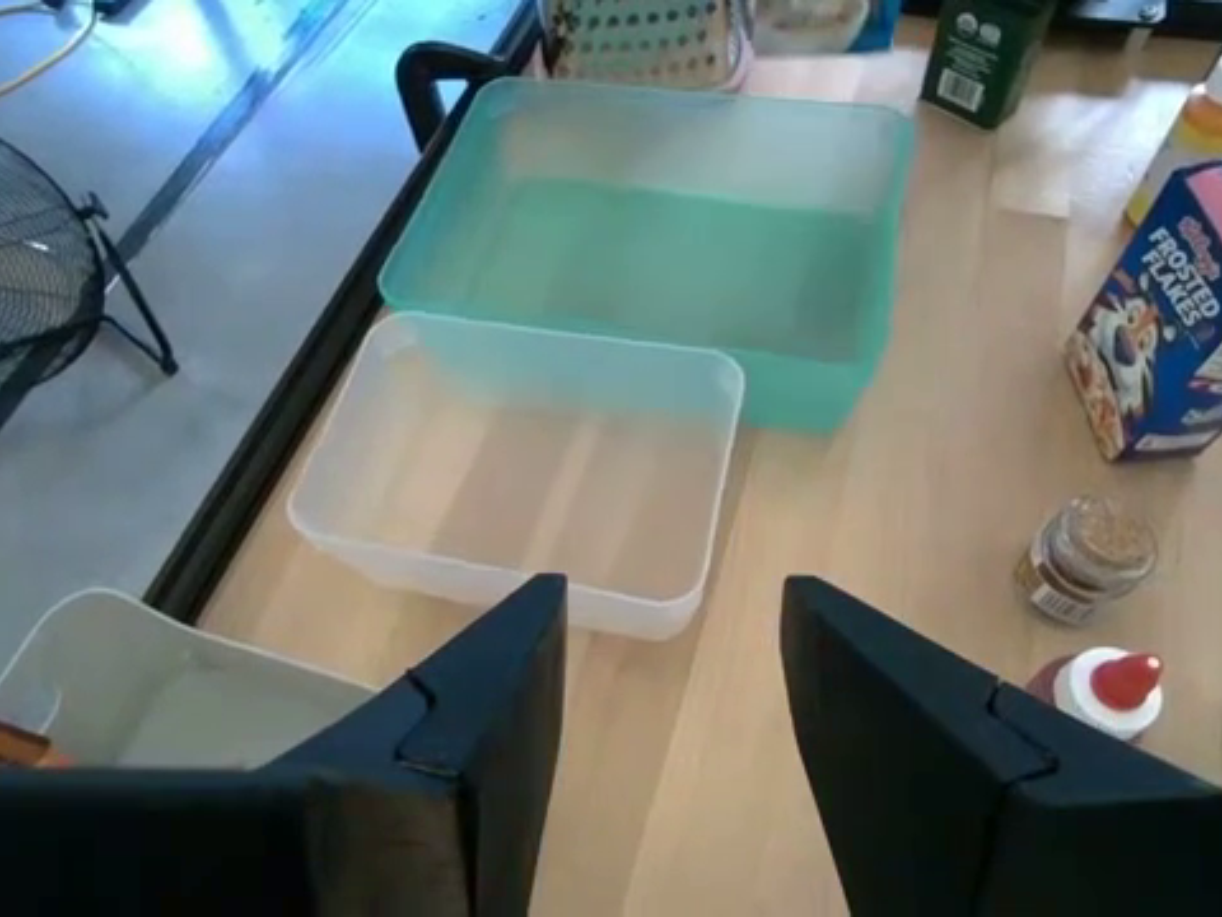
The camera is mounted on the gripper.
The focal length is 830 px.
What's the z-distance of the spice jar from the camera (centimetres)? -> 32.7 centimeters
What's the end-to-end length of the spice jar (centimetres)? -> 5.7 centimeters
